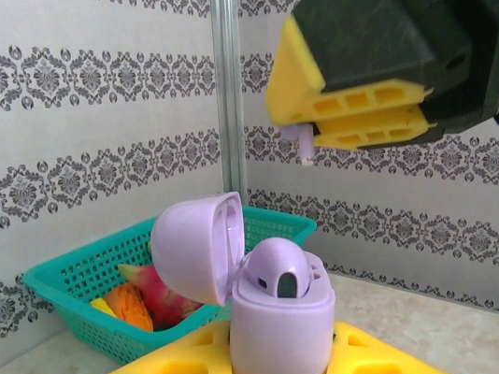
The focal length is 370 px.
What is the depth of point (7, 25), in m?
0.411
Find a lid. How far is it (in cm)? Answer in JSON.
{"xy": [198, 237], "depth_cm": 6.8}
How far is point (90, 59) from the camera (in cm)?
49.7
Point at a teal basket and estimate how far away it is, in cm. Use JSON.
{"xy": [78, 278], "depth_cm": 50.8}
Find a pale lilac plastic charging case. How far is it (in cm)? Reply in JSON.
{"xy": [280, 335], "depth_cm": 6.4}
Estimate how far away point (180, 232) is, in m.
0.069
